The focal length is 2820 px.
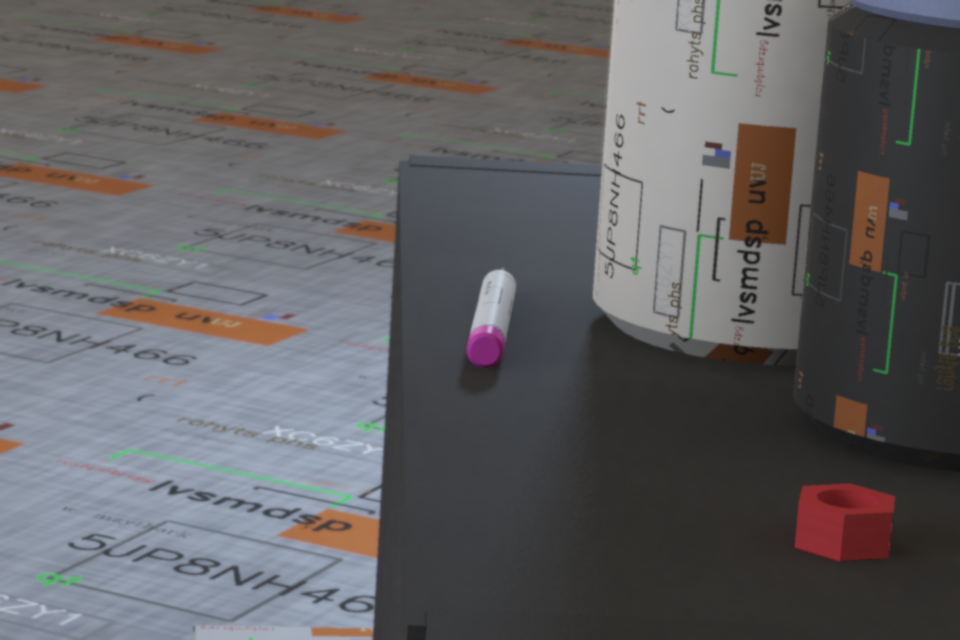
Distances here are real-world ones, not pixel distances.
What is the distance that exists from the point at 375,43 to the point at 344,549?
156.4cm

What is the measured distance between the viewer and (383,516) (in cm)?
89.8

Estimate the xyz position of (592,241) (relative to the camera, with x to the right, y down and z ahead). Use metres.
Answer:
(0.034, -0.024, 0.858)

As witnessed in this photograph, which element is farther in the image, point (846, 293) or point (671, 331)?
point (671, 331)

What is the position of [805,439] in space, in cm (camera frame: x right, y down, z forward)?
(7.6, 2.8, 66.2)

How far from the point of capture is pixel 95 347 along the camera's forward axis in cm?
163.2

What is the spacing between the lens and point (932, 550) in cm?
58.7

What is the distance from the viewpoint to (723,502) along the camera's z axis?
0.610 meters

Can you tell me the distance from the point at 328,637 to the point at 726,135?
47.7 cm

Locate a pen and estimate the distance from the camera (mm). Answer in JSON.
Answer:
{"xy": [491, 319], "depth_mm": 718}

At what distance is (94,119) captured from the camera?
2330mm

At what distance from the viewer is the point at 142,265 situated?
6.028 feet

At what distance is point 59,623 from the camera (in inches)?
47.06

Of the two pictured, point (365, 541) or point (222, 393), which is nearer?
point (365, 541)

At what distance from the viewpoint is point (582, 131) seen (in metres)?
2.416

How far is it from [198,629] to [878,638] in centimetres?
63.5

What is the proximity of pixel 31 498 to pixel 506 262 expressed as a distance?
1.927 feet

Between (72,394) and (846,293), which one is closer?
(846,293)
